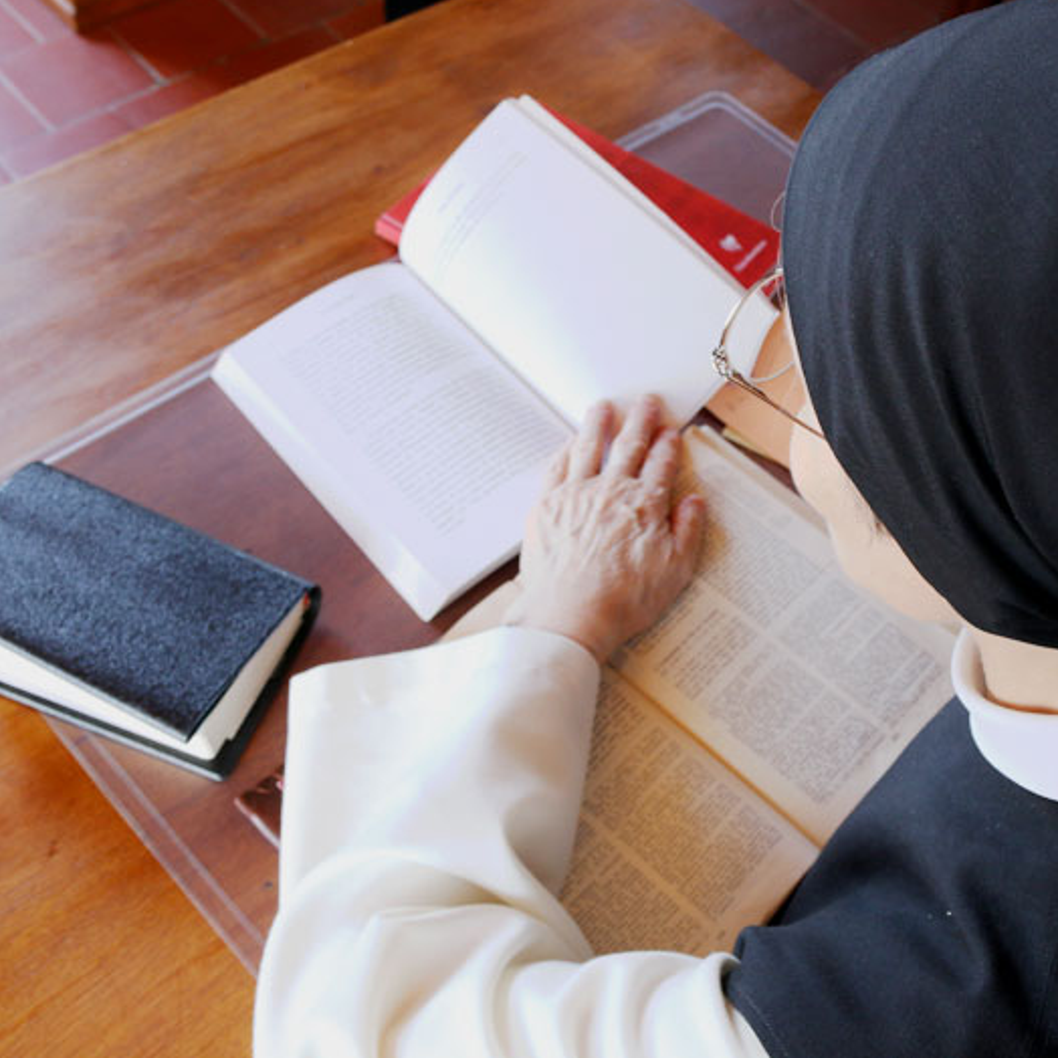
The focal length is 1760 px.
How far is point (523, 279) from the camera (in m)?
0.944
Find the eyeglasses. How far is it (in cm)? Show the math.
Pixel: (733, 372)
Edges: (752, 287), (764, 402)
Size in pixels = √((764 - 752)² + (402 - 287)²) = 116 px
Real size ≈ 5.1 cm
Distance from the camera = focal length · real size / size in pixels = 1760 · 5.1 / 116 = 77.4 cm
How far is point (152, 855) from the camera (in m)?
0.762
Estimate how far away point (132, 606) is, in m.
0.789
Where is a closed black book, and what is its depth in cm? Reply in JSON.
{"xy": [110, 618], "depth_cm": 78.4}
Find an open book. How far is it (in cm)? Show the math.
Pixel: (483, 352)
Edges: (313, 493), (653, 206)
Size in pixels = √((653 - 313)² + (493 - 206)²) = 445 px
Real size ≈ 23.6 cm
Distance from the camera = focal length · real size / size in pixels = 1760 · 23.6 / 445 = 93.3 cm
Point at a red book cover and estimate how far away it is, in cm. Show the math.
Pixel: (673, 198)
Edges: (422, 182), (774, 231)
Size in pixels = √((774 - 422)² + (231 - 182)²) = 355 px
Real size ≈ 20.1 cm
Distance from the camera = focal length · real size / size in pixels = 1760 · 20.1 / 355 = 99.7 cm
